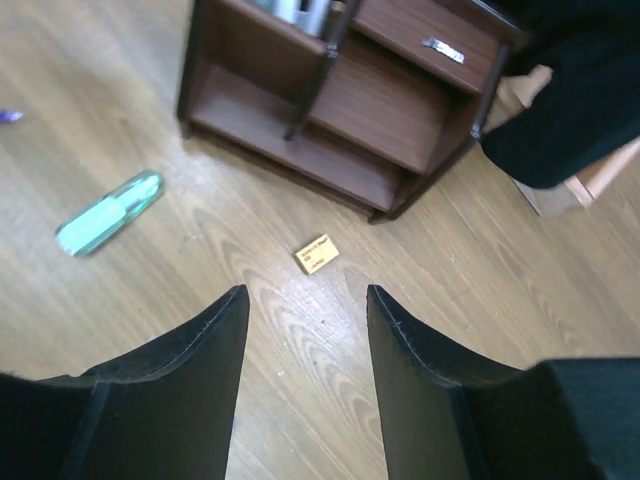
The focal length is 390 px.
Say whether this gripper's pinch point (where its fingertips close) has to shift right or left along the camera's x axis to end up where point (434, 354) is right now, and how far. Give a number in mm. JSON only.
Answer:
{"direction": "right", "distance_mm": 29}

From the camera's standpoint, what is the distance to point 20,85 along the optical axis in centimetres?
29.4

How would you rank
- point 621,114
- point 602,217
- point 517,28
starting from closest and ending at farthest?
1. point 621,114
2. point 517,28
3. point 602,217

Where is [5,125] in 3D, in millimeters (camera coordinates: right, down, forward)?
(-237, -87, 290)

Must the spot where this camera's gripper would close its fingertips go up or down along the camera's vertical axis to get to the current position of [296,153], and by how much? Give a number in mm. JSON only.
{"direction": "up", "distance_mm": 88}

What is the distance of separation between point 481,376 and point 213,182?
0.30 m

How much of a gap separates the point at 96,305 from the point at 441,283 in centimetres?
29.8

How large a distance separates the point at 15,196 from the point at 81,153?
56 mm

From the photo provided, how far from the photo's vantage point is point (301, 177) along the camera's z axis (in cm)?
34.0

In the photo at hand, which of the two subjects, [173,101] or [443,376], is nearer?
[443,376]

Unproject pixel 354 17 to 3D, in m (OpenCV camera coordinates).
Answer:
(0.019, -0.132, 0.229)

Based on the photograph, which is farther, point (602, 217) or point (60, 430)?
point (602, 217)

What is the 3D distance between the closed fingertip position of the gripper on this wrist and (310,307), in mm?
196

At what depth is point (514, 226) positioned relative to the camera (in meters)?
0.41

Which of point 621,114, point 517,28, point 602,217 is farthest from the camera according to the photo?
point 602,217

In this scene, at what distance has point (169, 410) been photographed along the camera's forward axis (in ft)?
0.23

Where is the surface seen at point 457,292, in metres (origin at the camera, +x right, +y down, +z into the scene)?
(0.131, 0.049, 0.381)

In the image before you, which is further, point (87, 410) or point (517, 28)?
point (517, 28)

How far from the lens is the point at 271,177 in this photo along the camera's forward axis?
0.34 m

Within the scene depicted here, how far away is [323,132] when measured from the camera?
30.8cm

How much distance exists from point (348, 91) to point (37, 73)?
0.24 meters

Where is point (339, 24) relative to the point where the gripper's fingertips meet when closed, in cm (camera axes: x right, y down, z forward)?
(1.6, -14.4, 7.4)

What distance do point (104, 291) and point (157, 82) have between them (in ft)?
0.57

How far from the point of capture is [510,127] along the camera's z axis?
0.887 feet

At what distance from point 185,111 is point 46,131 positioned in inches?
4.59

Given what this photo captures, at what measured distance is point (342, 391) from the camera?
1.125ft

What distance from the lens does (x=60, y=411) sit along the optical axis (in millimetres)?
46
